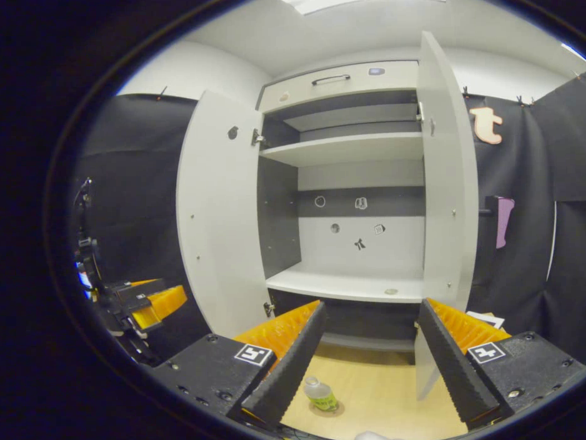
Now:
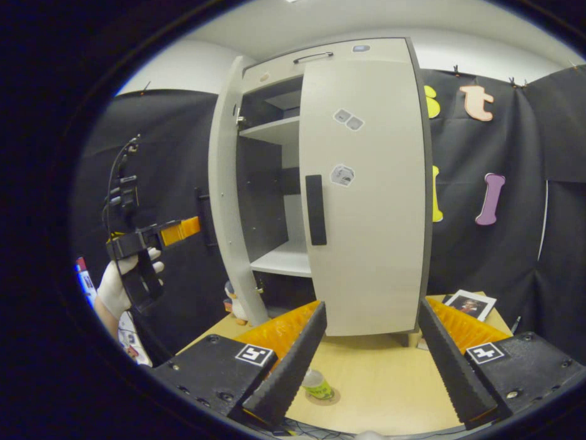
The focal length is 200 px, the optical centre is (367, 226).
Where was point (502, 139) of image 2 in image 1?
[511, 161]
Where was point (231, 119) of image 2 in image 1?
[252, 137]
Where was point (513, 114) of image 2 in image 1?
[522, 135]
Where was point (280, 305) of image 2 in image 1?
hidden
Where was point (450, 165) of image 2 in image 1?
hidden
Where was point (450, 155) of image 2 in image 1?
hidden
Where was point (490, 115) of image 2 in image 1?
[499, 137]
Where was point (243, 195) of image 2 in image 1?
[260, 214]
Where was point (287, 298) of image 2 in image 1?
hidden
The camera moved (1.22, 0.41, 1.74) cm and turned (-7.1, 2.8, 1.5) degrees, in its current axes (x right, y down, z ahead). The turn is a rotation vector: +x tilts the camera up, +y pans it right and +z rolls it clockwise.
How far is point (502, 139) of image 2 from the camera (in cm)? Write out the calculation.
Same point in image 1: (511, 161)
Lens distortion: too large to triangulate
Depth ≈ 74.6 cm
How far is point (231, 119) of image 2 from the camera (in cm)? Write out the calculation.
Same point in image 1: (252, 137)
Lens distortion: too large to triangulate
Depth ≈ 37.8 cm
